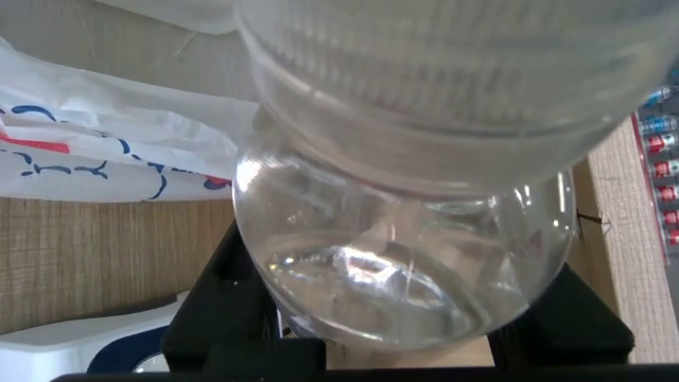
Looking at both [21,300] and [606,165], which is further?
[606,165]

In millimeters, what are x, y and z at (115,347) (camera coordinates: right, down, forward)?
(-86, 61, 131)

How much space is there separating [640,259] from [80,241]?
32.3 cm

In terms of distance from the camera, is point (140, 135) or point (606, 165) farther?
point (606, 165)

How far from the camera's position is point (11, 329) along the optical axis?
0.149 metres

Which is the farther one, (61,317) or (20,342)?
(61,317)

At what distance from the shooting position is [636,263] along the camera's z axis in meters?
0.215

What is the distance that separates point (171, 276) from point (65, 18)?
157 millimetres

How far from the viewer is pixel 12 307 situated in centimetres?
15.1

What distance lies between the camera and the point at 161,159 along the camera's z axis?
0.495 ft

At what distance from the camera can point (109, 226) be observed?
19.0 centimetres

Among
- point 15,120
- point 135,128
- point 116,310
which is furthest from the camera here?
point 116,310

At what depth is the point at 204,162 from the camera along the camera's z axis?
0.166 m

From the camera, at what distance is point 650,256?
21.3cm

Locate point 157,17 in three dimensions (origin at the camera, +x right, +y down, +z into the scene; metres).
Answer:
(-0.121, -0.113, 0.228)

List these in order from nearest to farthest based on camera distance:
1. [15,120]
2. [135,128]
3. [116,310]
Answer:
[15,120] < [135,128] < [116,310]

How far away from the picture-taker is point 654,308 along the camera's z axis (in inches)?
8.31

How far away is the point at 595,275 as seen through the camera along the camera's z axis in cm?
23.9

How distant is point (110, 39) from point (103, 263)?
13.0cm

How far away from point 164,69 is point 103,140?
0.390 feet

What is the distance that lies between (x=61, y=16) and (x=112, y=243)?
0.412 feet

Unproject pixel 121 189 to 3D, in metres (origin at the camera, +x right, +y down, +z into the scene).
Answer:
(-0.106, 0.000, 0.167)

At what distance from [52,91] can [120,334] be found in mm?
92
